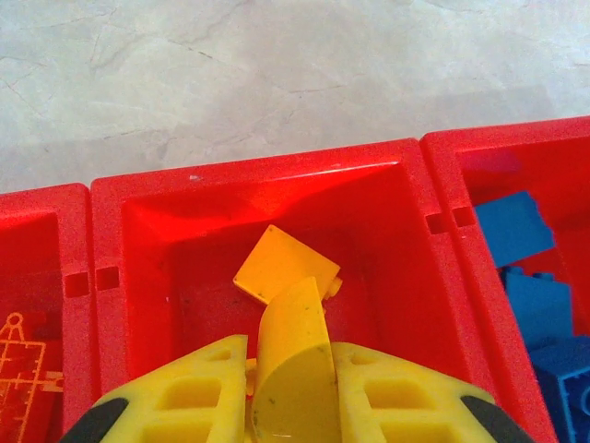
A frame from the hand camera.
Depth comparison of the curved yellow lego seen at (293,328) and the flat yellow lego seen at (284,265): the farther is the flat yellow lego.
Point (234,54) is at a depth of 235 mm.
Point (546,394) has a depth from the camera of 142 mm.
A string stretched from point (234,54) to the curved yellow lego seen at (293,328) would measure 207 mm.
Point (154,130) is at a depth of 214 mm.
